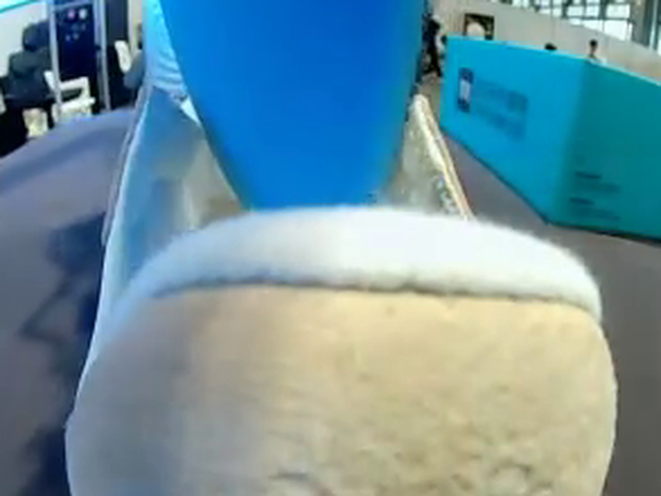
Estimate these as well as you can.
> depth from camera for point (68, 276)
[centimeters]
Maybe 26.0 centimeters.
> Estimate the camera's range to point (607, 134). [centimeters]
Around 31.9 centimeters.
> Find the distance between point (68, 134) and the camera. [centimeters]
67.9 centimeters from the camera.
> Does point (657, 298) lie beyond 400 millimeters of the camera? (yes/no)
no
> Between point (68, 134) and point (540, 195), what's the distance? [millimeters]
roughly 684 millimeters
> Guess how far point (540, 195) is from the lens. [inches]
14.8 inches.
